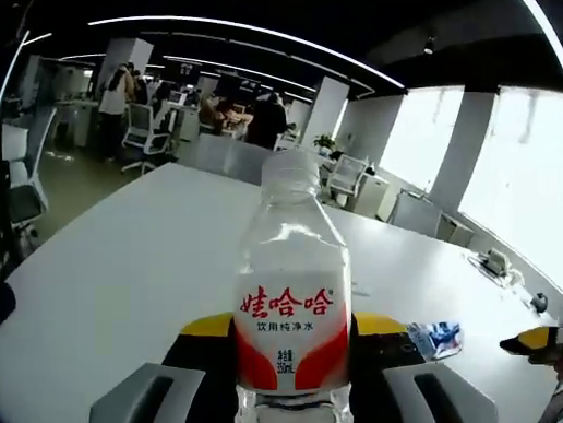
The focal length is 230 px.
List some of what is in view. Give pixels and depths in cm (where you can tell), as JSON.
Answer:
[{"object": "white desk", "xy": [145, 270], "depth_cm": 36.4}, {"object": "clear water bottle", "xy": [292, 314]}]

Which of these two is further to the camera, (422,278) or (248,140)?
(248,140)

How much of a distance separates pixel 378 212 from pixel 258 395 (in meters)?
3.982

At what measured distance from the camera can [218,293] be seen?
38.3 centimetres

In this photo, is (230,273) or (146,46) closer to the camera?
(230,273)

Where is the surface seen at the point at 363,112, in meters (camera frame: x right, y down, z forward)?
(2.212, -2.714, 5.582)

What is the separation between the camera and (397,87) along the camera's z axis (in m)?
4.091

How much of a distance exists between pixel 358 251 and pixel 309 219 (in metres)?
0.671

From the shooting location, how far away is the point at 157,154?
99.90 inches

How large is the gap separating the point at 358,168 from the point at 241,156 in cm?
260.4

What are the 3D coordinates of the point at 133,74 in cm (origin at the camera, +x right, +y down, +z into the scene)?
(-202.0, -182.3, 222.2)

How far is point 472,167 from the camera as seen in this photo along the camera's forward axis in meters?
2.047

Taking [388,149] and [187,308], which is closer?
[187,308]

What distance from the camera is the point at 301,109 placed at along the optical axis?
5.270 m

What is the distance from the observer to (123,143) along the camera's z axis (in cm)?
231.8

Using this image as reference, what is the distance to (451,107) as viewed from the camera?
2560mm

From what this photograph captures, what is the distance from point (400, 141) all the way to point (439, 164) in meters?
1.275

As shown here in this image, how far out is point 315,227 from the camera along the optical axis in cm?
9.5
